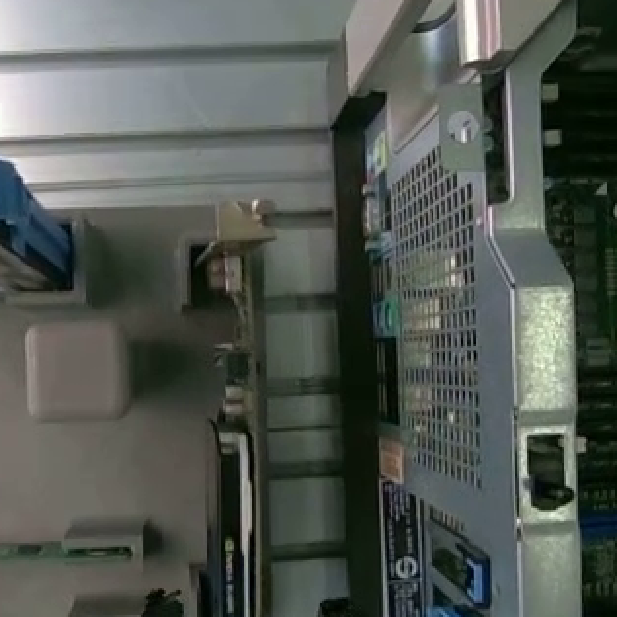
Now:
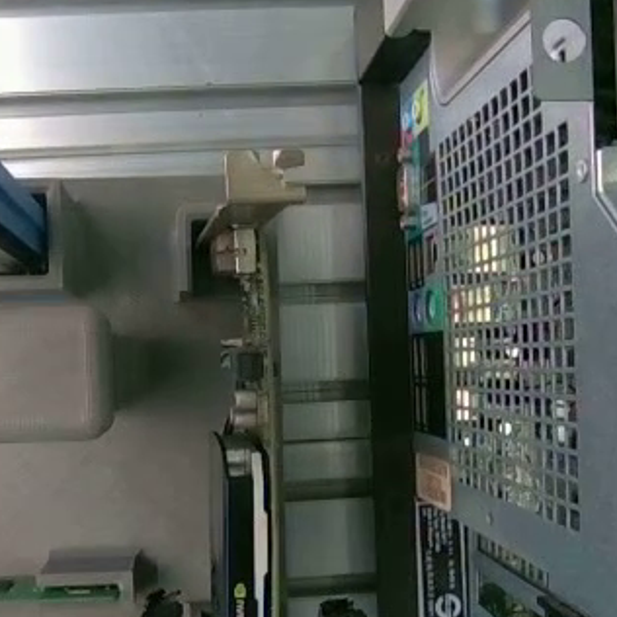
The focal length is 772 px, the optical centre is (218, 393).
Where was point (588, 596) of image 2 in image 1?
[486, 537]
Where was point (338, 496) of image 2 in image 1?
[315, 475]
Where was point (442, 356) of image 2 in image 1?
[395, 357]
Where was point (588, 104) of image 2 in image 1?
[482, 173]
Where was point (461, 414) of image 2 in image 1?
[409, 405]
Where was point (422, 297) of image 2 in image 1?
[382, 309]
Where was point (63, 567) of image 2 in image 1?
[83, 533]
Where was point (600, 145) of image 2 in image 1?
[492, 202]
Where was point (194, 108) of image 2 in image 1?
[193, 147]
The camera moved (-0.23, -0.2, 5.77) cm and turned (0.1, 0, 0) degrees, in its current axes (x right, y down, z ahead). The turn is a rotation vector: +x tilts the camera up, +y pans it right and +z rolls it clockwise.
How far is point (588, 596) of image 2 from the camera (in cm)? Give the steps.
Match in image 1: (486, 537)
Lens distortion: small
Corrected for the turn = (486, 537) rotated by (-0.1, 0, 0) degrees = (486, 538)
Shift in x = 486 - 588 = -102 px
Pixels from centre = 486 - 218 = 268 px
Depth = (focal length * move right - pixels from centre * move ahead) / shift = (772 * (-0.23) - 268 * 5.77) / (-102) = (-177.56 - 1546.36) / (-102) = -1723.92 / (-102) = 16.9 cm
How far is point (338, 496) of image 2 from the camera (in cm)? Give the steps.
Match in image 1: (315, 475)
Lens distortion: small
Corrected for the turn = (315, 475) rotated by (-0.1, 0, 0) degrees = (315, 476)
Shift in x = 315 - 338 = -23 px
Pixels from centre = 315 - 218 = 97 px
Depth = (focal length * move right - pixels from centre * move ahead) / shift = (772 * (-0.23) - 97 * 5.77) / (-23) = (-177.56 - 559.69) / (-23) = -737.25 / (-23) = 32.1 cm
